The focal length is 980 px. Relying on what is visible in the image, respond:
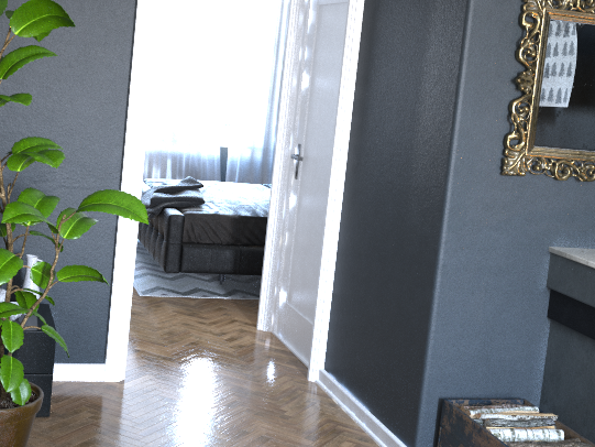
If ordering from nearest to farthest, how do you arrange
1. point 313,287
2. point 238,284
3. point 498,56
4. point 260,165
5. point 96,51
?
point 498,56 < point 96,51 < point 313,287 < point 238,284 < point 260,165

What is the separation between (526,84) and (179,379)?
226 cm

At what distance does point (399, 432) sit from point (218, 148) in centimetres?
557

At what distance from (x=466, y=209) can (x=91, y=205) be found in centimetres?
153

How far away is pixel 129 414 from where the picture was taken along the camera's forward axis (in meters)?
4.39

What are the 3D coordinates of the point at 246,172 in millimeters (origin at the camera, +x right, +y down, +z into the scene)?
(-502, -507, 9622)

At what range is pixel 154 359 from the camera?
522cm

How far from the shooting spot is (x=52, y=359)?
4.18 metres

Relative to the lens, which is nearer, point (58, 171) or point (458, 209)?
point (458, 209)

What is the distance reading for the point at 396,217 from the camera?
4388 millimetres

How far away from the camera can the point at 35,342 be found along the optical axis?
4.15m

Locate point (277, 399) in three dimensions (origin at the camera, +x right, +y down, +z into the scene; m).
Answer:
(-0.10, 0.85, 4.82)

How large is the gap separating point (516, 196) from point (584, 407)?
2.88 ft

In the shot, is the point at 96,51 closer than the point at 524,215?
No

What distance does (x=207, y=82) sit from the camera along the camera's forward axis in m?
9.33

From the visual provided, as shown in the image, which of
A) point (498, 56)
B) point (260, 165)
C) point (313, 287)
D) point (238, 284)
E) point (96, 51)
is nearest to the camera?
point (498, 56)

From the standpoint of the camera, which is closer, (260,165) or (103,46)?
(103,46)

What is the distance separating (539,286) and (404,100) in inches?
39.1

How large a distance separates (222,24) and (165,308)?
3.87m

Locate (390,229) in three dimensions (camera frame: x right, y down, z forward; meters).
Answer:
(0.42, 0.03, 4.44)

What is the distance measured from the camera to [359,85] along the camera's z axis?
4.87 m

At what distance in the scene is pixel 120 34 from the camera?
454 cm

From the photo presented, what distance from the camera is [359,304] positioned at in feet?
15.6
